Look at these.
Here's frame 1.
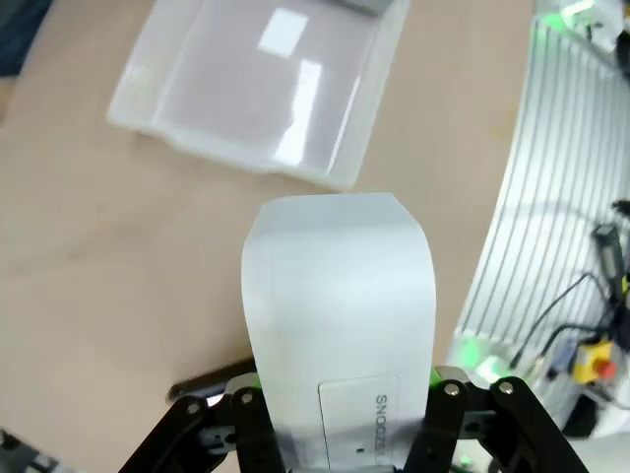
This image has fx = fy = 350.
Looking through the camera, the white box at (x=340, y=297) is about 81 millimeters away.
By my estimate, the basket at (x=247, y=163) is 336 millimeters from the camera.
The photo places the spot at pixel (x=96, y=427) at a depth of 347 millimeters.
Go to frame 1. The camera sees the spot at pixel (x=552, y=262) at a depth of 542 millimeters.
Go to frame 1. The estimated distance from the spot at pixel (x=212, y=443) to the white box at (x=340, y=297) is 65 millimeters.
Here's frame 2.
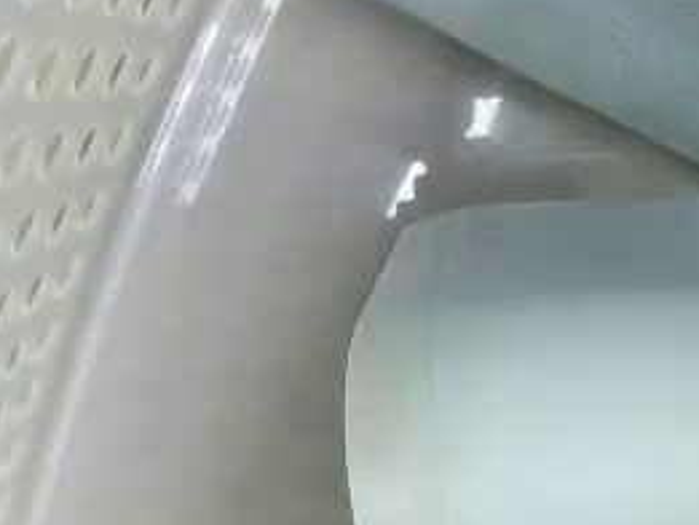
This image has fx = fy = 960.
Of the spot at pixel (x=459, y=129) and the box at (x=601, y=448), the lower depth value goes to the box at (x=601, y=448).
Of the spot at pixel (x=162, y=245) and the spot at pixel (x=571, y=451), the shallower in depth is the spot at pixel (x=571, y=451).
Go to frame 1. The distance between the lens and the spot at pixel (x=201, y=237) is 340 millimeters.
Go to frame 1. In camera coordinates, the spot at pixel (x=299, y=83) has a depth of 330 millimeters.
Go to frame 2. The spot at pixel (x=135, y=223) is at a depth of 170 millimeters.
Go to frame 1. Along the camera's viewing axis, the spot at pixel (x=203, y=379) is 355 millimeters out.
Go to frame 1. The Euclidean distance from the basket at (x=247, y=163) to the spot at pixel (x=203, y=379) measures 233 millimeters.
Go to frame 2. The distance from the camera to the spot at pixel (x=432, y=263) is 99 millimeters.
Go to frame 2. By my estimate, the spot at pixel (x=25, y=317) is 151 millimeters from the camera.
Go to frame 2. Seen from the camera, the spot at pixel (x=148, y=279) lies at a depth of 173 millimeters.
